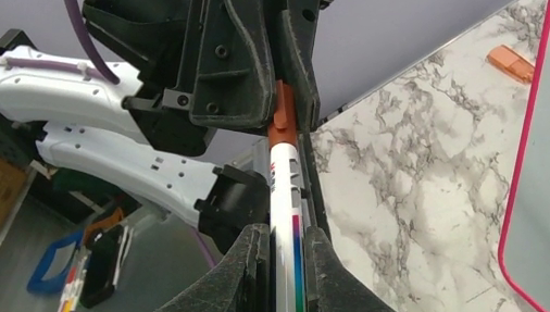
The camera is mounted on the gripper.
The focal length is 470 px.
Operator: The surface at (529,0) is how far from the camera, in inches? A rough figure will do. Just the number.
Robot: 25
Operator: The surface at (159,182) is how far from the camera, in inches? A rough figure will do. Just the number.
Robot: 21
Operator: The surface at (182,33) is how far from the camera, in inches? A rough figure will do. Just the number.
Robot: 13
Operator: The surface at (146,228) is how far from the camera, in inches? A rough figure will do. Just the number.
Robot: 36
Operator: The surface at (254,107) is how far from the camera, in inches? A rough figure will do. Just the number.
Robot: 8
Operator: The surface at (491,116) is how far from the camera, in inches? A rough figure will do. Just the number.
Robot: 21
